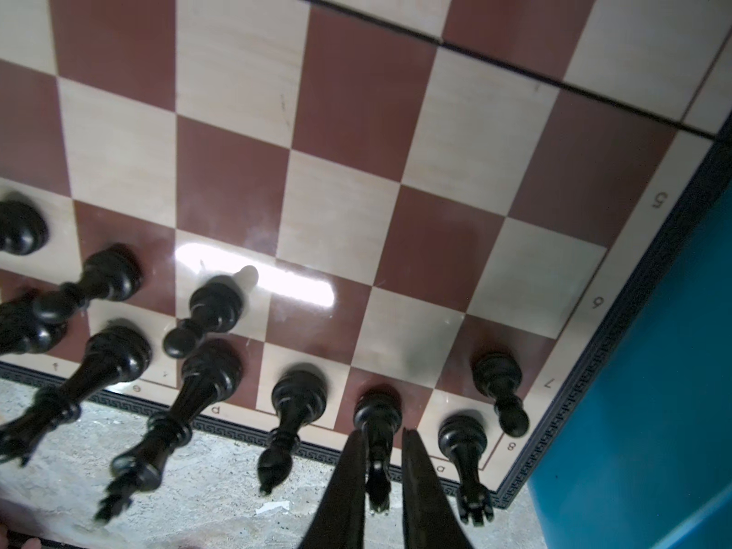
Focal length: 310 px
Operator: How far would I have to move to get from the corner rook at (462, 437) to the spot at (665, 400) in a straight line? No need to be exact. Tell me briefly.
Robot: Somewhere around 6 cm.
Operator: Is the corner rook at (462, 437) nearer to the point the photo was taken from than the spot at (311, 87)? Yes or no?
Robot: No
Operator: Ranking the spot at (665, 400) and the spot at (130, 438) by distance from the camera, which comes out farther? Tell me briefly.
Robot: The farther one is the spot at (130, 438).
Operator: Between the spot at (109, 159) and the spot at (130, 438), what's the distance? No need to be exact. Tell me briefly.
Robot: They're about 14 cm apart.
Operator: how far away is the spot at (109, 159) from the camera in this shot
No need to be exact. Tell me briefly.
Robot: The depth is 9 cm.
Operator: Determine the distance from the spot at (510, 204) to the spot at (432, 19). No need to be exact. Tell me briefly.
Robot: It's about 5 cm.
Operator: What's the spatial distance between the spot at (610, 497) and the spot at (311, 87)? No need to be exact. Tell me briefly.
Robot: They're about 14 cm apart.
